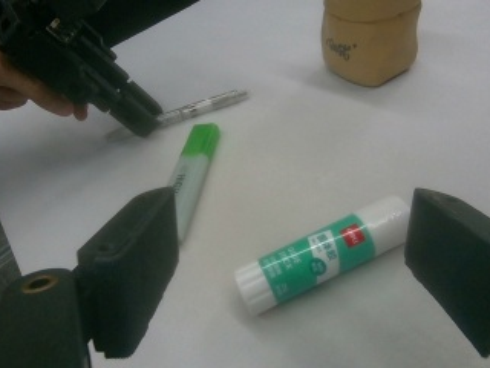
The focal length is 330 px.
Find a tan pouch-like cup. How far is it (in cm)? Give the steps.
Position in the image: (368, 43)
Edge pixels: (322, 42), (417, 42)
Span in pixels = 417 - 322 = 95 px
Real span ≈ 7.9 cm
Depth = focal length * real span / span in pixels = 330 * 7.9 / 95 = 27.4 cm
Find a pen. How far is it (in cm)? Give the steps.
Position in the image: (195, 158)
Edge pixels: (173, 174), (203, 185)
Span in pixels = sqrt((203 - 173)^2 + (185 - 174)^2) = 32 px
Real span ≈ 2.4 cm
Depth = focal length * real span / span in pixels = 330 * 2.4 / 32 = 24.8 cm
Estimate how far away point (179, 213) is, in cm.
22.0
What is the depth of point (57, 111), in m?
0.27
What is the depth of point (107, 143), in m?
0.32
